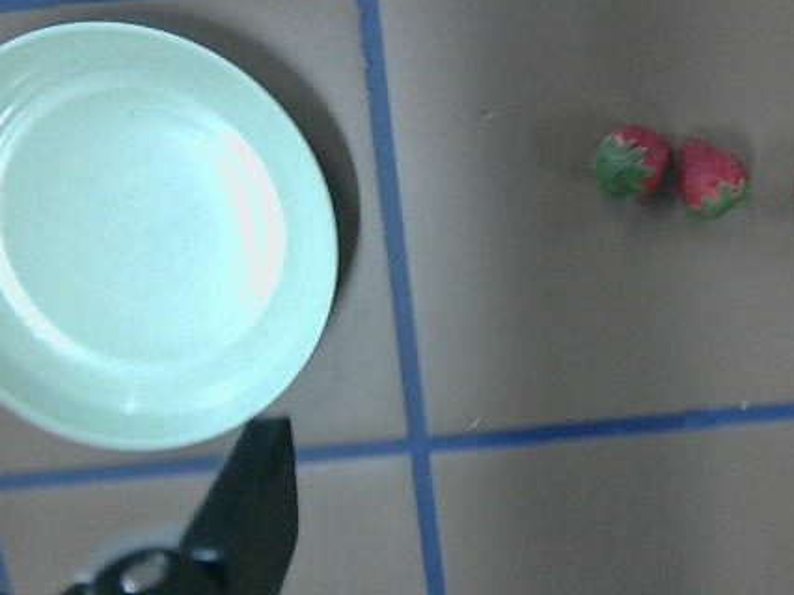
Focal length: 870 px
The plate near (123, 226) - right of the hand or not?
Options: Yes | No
No
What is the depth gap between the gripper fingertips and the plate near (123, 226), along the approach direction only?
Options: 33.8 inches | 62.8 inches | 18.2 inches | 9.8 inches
9.8 inches
